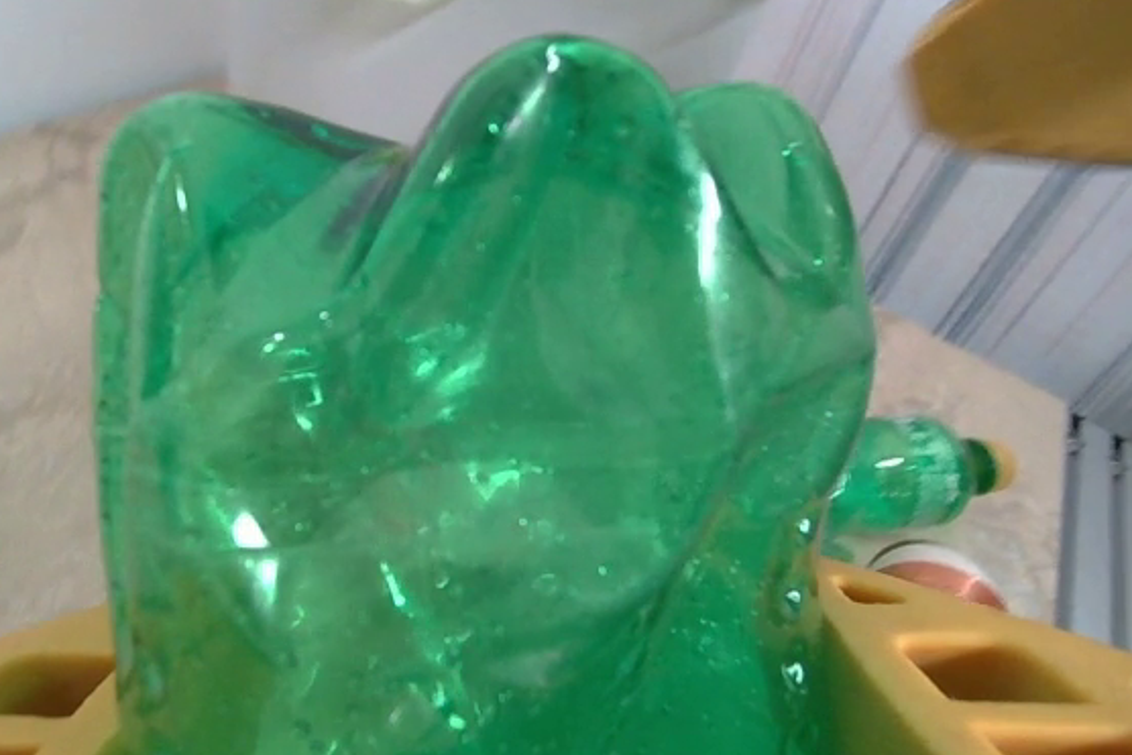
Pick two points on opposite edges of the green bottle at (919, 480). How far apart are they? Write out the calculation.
Actual size ≈ 5.6 cm
Edges: (912, 417), (924, 526)
Size in pixels = √((924 − 912)² + (526 − 417)²) = 110 px
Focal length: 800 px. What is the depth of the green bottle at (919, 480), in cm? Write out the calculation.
Distance from the camera = focal length × actual size ÷ size in pixels = 800 × 5.6 ÷ 110 = 40.7 cm
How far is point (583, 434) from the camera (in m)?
0.068
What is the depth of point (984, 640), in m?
0.069
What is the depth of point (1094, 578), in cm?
47.3
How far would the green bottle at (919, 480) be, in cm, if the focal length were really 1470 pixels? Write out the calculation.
Distance from the camera = focal length × actual size ÷ size in pixels = 1470 × 5.6 ÷ 110 = 74.8 cm
